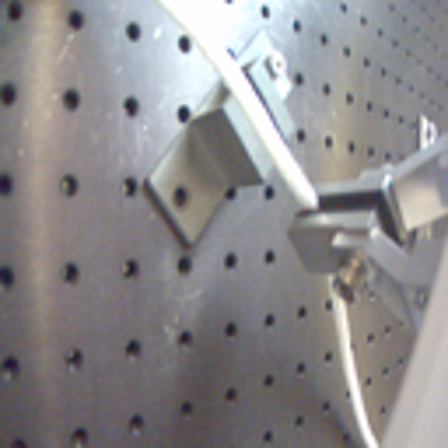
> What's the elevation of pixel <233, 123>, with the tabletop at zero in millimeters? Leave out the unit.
27
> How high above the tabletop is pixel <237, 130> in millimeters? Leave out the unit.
27
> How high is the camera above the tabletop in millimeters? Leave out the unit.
134
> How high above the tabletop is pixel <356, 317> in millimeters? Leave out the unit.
0
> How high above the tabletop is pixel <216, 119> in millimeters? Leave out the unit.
19
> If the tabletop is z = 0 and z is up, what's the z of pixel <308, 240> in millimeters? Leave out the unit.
51
